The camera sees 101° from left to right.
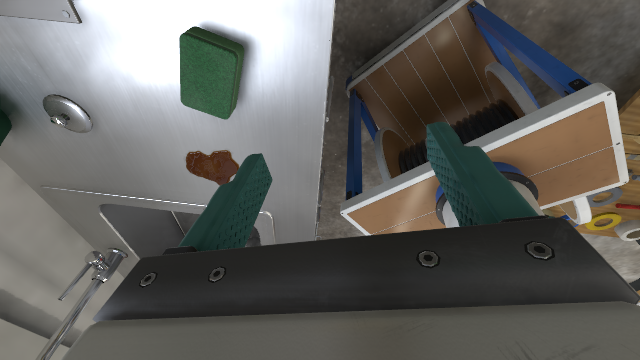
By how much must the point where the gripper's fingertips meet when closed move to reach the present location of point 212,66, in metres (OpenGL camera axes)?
(-0.139, 0.119, -0.160)

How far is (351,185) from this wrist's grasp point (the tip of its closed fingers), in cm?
58.5

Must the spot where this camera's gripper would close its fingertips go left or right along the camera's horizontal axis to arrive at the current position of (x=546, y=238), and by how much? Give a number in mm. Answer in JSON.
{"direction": "right", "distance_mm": 33}

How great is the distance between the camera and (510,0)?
0.995 metres

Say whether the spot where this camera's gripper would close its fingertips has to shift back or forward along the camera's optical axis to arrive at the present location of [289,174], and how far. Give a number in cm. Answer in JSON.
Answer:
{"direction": "forward", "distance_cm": 31.8}

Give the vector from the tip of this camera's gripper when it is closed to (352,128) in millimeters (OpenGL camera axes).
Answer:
(101, 165, -776)

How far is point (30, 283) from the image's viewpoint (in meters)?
0.644

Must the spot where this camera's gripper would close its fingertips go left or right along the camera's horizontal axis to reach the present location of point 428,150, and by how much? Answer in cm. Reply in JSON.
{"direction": "right", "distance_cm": 4.4}

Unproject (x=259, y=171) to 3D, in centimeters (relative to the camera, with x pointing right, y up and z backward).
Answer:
(-3.4, 0.5, -14.8)

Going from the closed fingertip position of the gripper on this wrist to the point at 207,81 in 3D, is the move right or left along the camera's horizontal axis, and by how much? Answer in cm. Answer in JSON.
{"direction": "left", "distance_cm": 15.0}

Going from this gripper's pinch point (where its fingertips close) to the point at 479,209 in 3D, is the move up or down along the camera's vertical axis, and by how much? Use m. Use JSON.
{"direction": "down", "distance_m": 0.024}

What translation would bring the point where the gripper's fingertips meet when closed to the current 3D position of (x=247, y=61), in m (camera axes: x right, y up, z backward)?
(-0.104, 0.135, -0.184)

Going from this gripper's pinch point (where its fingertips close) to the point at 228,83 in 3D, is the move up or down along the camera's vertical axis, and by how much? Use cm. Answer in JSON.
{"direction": "up", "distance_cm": 10.3}

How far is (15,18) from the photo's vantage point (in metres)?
0.326

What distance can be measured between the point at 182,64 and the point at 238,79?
6.4cm

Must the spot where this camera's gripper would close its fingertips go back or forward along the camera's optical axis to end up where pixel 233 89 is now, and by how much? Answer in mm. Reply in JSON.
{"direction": "forward", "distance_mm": 181}

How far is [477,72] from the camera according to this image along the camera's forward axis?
1.043m

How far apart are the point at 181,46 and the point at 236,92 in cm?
7.8

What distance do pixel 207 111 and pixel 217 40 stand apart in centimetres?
9.1

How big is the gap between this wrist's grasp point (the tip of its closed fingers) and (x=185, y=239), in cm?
8.9
